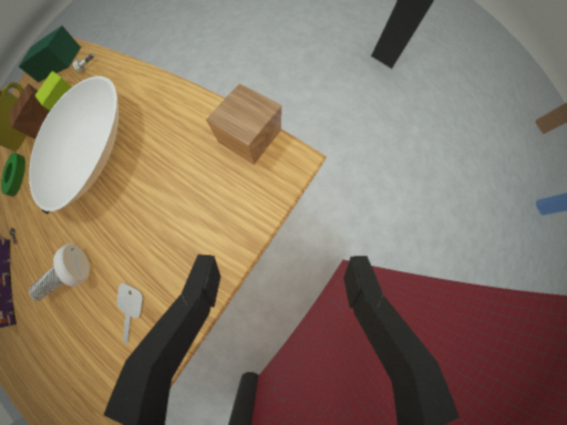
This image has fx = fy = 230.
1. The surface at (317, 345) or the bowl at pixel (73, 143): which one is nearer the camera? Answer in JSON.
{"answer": "bowl at pixel (73, 143)"}
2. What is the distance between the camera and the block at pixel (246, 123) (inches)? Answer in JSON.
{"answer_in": 5.6}
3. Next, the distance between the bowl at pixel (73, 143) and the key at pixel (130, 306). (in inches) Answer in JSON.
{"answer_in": 7.6}
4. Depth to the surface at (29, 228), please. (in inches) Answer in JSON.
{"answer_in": 6.3}
